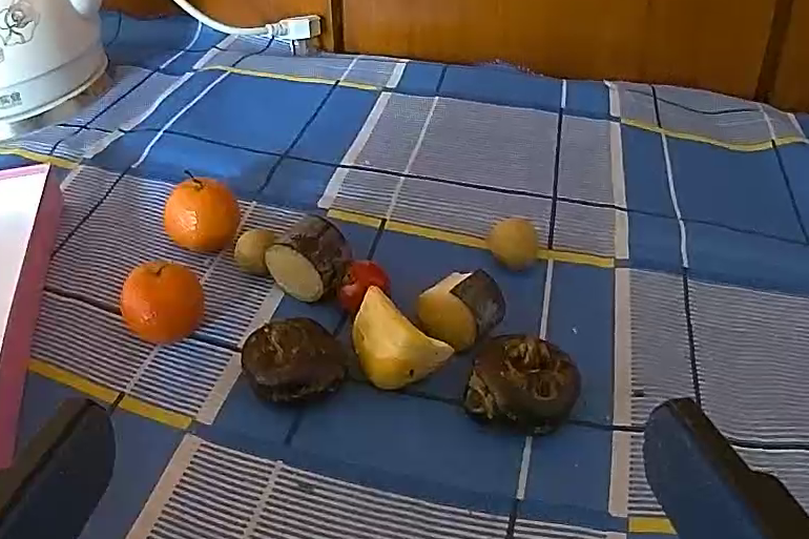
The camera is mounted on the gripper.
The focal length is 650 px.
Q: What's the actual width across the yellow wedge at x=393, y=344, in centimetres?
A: 4 centimetres
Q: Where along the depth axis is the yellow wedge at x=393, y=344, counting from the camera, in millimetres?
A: 261 millimetres
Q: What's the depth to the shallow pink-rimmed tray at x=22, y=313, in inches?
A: 11 inches
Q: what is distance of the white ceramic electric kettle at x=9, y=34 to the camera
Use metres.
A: 0.41 metres
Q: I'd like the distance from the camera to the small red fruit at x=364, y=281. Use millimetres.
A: 303 millimetres
